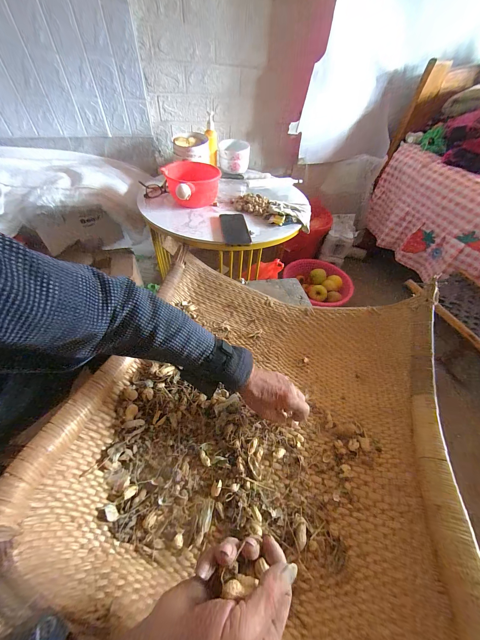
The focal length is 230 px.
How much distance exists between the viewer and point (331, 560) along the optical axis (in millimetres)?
336

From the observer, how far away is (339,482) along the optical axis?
15.79 inches

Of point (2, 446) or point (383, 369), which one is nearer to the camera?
point (2, 446)

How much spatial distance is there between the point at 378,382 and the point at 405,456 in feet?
0.472

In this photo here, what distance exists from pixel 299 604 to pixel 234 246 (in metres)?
0.666

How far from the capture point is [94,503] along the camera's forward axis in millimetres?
339

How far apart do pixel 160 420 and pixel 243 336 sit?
266mm

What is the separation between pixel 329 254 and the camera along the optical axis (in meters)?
1.186

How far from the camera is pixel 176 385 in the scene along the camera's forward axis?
478 millimetres

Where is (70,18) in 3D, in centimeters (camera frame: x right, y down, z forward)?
(-45.5, -81.3, 63.1)

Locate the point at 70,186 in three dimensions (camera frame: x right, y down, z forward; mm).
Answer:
(-550, -433, 760)

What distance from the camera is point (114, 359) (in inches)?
17.80

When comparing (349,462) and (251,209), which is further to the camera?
(251,209)

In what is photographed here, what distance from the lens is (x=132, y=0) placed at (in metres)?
0.653

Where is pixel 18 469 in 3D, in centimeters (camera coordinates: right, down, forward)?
(-27.2, 18.3, 28.7)

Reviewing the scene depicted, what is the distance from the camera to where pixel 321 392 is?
20.05 inches

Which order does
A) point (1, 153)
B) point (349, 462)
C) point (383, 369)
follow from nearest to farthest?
point (349, 462) < point (383, 369) < point (1, 153)

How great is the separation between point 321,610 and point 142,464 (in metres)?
0.316

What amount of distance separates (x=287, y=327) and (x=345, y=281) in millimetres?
643

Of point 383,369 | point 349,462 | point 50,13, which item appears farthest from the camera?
point 50,13

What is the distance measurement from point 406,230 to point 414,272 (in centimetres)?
20.8

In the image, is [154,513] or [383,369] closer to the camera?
[154,513]

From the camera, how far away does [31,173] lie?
2.759 ft
